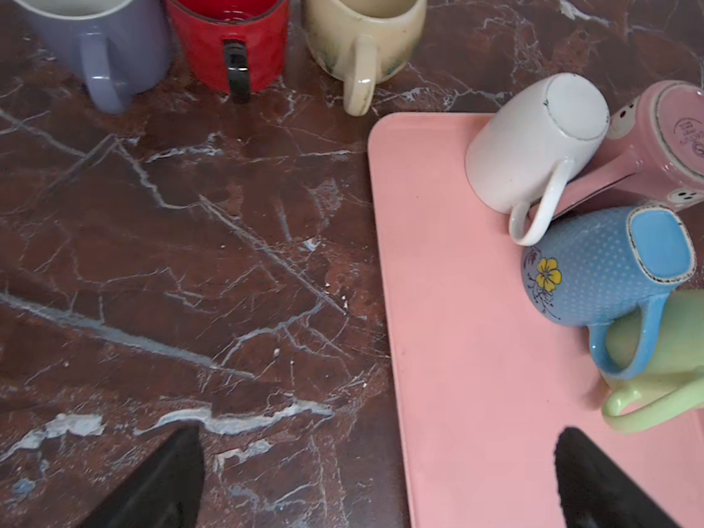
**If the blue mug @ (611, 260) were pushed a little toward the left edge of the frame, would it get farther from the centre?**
no

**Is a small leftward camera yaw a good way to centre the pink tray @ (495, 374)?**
no

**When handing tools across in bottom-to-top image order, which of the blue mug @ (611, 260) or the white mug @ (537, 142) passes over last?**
the white mug

